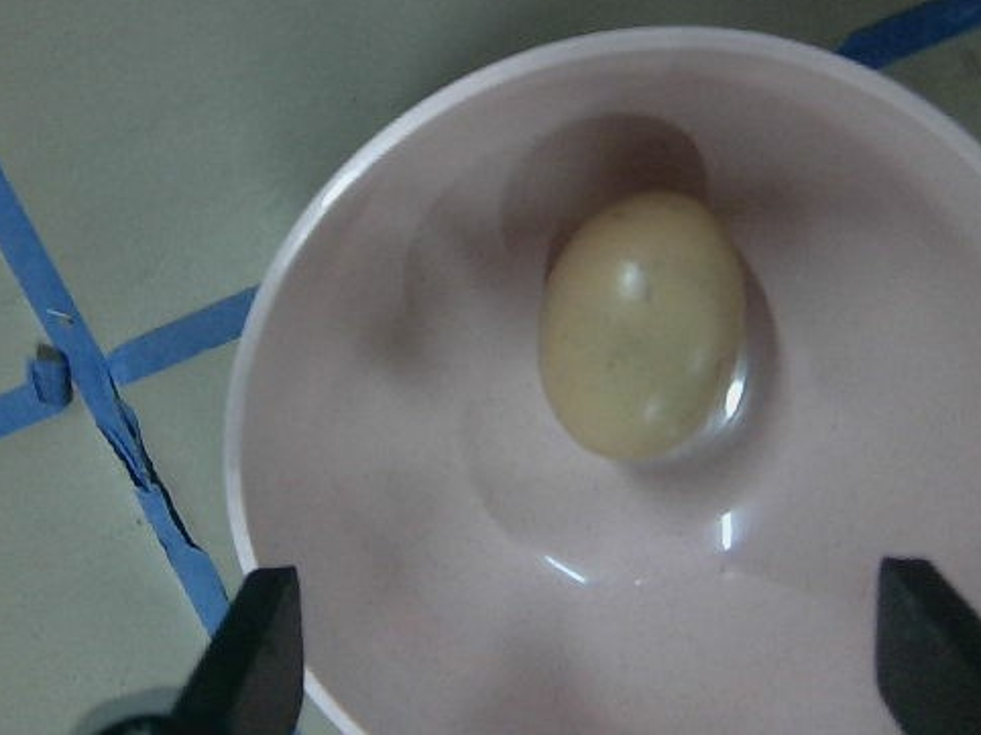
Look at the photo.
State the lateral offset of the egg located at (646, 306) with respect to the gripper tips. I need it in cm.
1.5 cm to the right
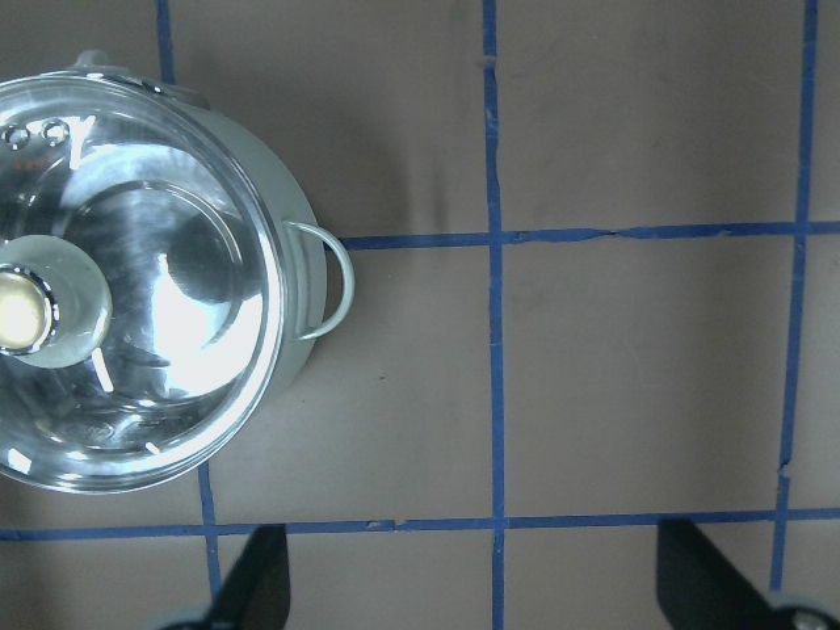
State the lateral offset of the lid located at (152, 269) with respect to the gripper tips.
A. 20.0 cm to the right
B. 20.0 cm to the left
B
